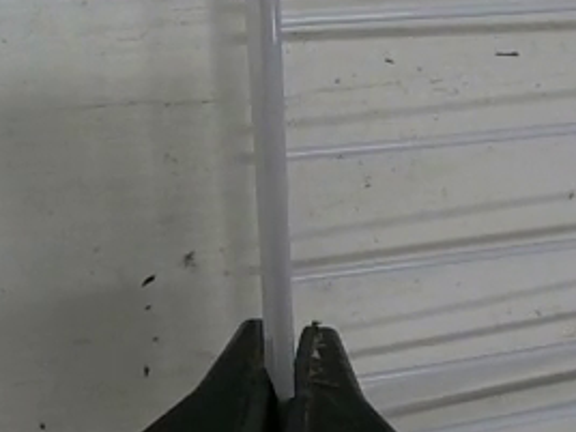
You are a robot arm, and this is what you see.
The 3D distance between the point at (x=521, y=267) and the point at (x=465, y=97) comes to 57 mm.
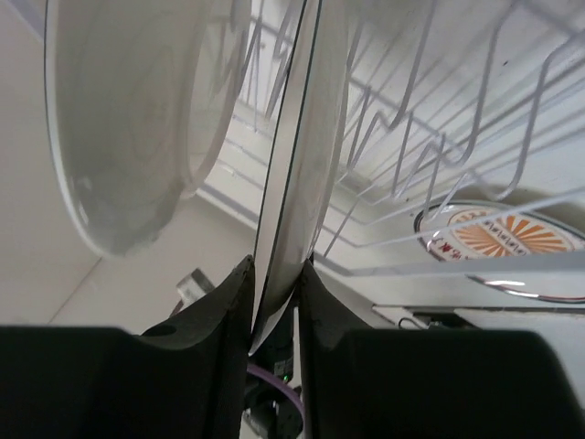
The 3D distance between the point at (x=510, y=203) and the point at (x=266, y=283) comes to 320 mm.
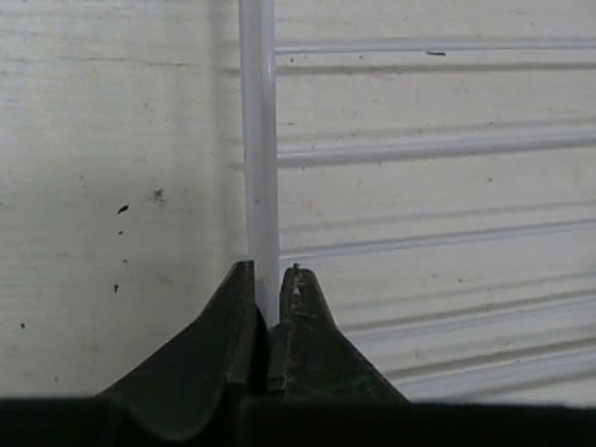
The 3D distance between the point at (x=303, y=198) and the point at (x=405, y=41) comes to 62 mm.
